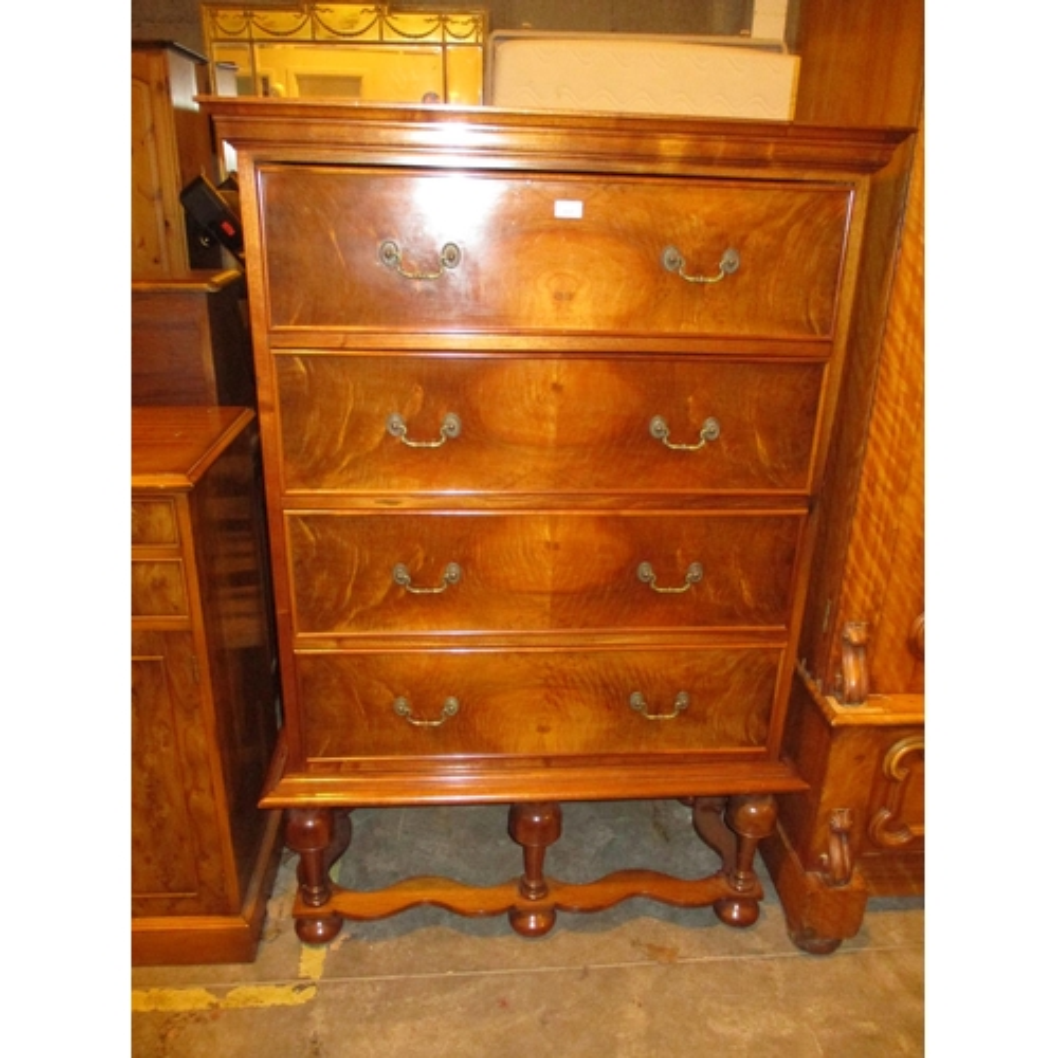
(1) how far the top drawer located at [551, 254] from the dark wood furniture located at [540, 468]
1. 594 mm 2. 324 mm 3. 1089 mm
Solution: 2
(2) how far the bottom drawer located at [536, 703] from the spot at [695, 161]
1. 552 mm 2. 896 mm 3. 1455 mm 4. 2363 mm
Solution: 2
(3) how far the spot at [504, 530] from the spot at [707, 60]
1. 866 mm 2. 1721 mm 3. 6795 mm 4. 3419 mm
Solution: 1
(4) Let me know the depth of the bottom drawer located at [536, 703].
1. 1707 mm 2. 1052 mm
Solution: 1
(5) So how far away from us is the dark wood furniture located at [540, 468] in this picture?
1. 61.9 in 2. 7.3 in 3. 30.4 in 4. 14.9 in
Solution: 1
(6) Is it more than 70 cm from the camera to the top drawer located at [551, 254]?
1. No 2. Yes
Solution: 2
